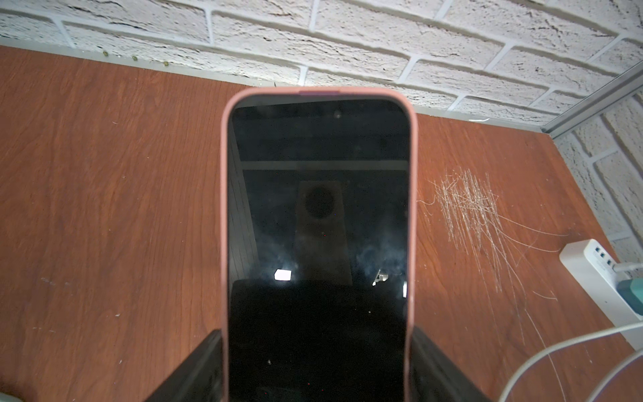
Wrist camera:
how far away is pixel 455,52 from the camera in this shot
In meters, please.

0.352 meters

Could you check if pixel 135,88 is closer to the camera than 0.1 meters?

No

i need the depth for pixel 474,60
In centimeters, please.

36.8 centimeters

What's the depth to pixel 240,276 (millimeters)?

86 millimeters

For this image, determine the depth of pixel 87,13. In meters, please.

0.278 meters

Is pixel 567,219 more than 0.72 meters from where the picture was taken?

No

